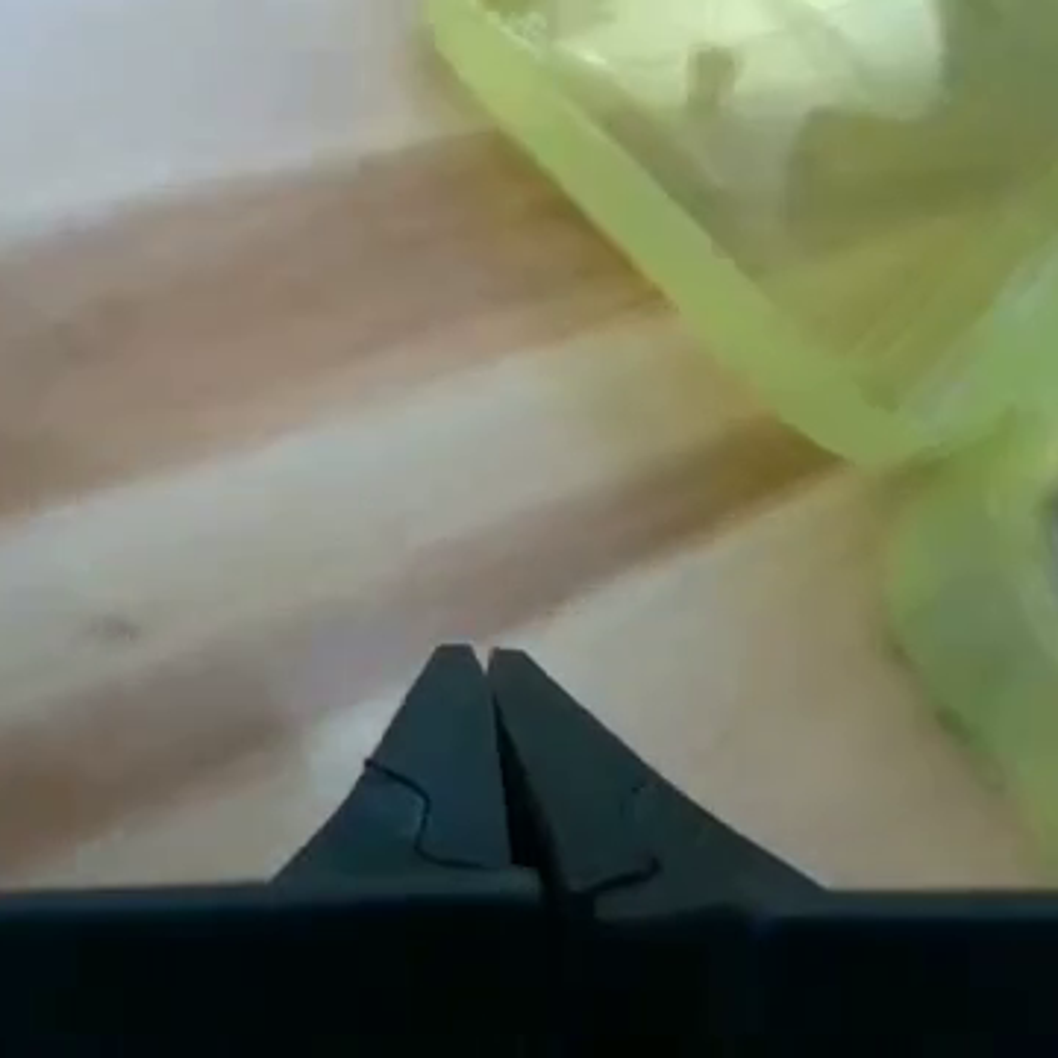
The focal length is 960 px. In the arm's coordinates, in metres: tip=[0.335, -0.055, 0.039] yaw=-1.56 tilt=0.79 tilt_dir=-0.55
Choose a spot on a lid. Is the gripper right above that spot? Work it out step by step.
Lid: pixel (912, 186)
Going straight down, the gripper lands at: (337, 736)
Offset right in the picture ≈ 0.158 m
Offset up in the picture ≈ 0.148 m
Picture right, in the arm's axes = (cos(yaw), sin(yaw)) = (cos(-1.56), sin(-1.56)) = (0.011, -1.000)
Picture up, in the arm's axes = (-sin(yaw), cos(yaw)) = (1.000, 0.011)
Move = offset right · picture right + offset up · picture up = 0.158 · (0.011, -1.000) + 0.148 · (1.000, 0.011) = (0.150, -0.156) m
Goal = tip + move = (0.335, -0.055) + (0.150, -0.156) = (0.485, -0.211) m
Length of the move = √(0.150² + (-0.156)²) = 0.216 m
Lined up (within 0.02 m)? 0.216 ≥ 0.02, so no
